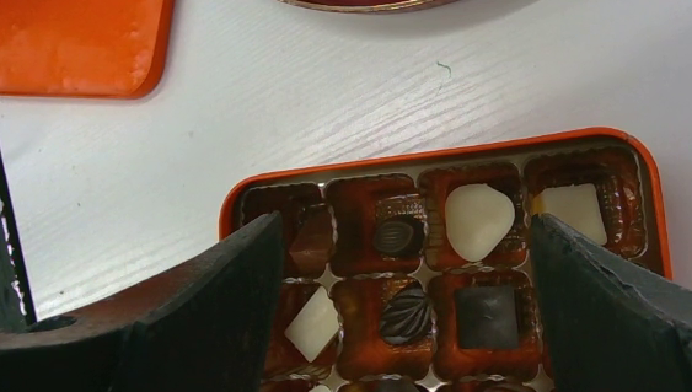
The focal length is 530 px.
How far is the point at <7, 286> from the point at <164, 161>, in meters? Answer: 0.146 m.
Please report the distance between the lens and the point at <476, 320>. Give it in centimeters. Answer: 23.1 cm.
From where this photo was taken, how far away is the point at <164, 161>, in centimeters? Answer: 34.0 cm.
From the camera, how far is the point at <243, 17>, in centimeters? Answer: 32.2 cm.
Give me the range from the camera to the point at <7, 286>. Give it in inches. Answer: 15.2 in.
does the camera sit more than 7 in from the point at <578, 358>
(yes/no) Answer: No.
